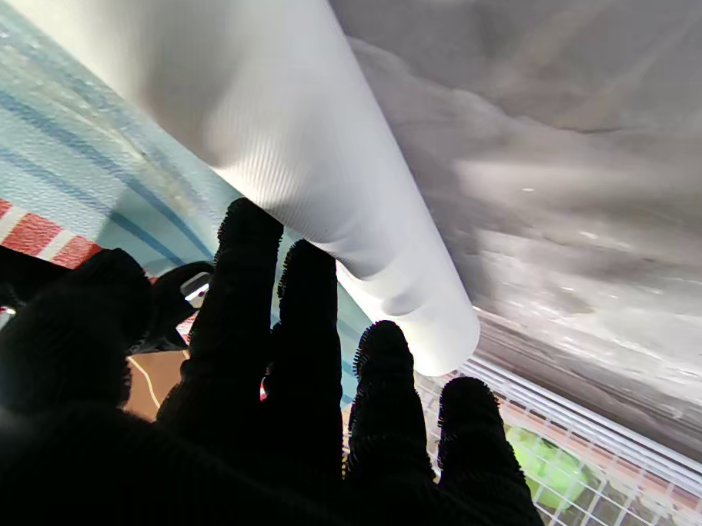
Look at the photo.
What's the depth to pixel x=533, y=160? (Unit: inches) 4.3 in
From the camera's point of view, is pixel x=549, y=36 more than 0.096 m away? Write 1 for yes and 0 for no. 0
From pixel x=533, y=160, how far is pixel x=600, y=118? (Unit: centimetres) 2.2 cm
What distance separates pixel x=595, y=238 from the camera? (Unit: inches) 5.0 in
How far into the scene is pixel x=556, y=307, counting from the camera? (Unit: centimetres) 19.4 cm
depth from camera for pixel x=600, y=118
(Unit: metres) 0.086 m
